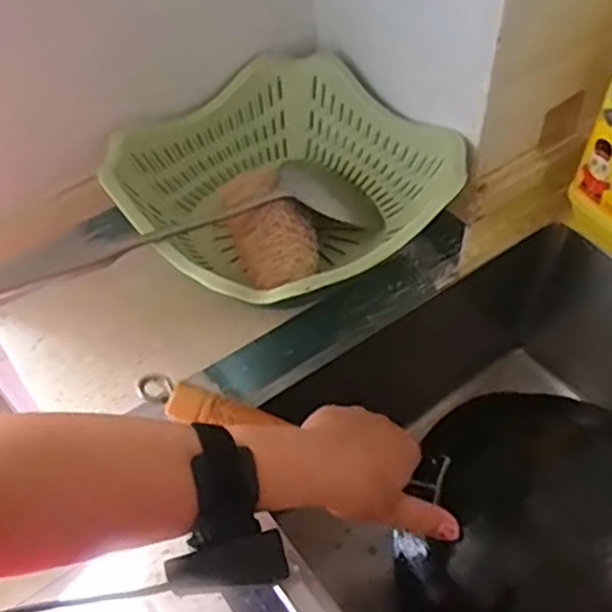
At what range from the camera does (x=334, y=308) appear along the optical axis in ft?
2.02

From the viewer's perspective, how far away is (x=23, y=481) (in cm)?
35.4

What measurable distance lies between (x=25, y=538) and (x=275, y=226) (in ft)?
1.02

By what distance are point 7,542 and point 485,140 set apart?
0.46m

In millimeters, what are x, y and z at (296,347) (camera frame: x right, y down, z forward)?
(-8, 34, 586)

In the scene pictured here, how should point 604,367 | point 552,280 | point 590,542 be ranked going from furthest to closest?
point 604,367, point 552,280, point 590,542

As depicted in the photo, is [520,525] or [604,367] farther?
[604,367]

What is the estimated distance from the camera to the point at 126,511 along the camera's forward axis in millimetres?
384

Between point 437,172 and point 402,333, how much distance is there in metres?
0.14

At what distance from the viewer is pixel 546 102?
0.62 m

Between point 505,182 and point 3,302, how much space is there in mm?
459

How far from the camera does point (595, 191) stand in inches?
24.05

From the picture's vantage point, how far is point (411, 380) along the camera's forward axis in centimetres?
66.6

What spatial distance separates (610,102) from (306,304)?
0.29 metres

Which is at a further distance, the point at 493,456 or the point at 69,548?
the point at 493,456

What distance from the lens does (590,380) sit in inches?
31.79

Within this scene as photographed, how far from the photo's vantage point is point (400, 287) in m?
0.62

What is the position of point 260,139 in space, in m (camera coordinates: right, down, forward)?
(-0.044, -0.160, 0.703)

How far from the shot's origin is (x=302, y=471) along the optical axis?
1.379 ft

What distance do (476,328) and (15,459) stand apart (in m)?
0.46

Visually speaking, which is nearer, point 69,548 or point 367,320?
point 69,548

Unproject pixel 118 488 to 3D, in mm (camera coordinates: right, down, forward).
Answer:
(-101, 99, 379)

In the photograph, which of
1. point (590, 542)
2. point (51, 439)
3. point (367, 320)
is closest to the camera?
point (51, 439)
